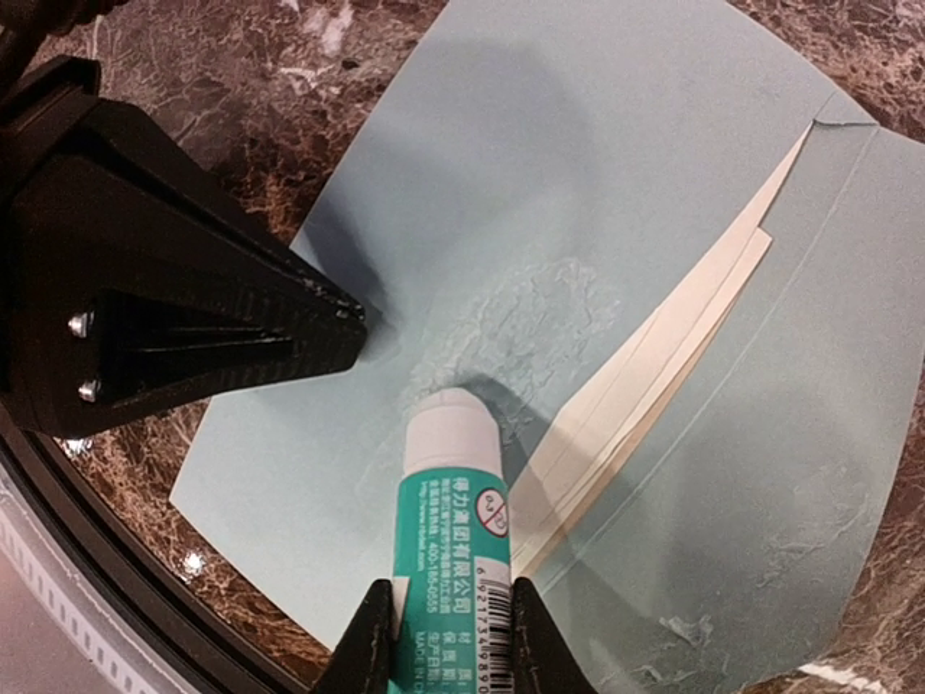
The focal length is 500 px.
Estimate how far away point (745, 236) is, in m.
0.10
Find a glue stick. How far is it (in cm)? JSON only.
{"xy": [451, 586], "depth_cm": 7.8}
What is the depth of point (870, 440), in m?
0.09
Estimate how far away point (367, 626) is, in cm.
7.3
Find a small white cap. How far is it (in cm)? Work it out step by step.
Pixel: (451, 427)
Endpoints: (408, 431), (498, 433)
Apparent size = √((498 − 408)² + (433 − 431)²) = 90 px
Real size ≈ 1.9 cm
Distance from the camera = focal length × real size ÷ apparent size = 500 × 1.9 ÷ 90 = 10.6 cm
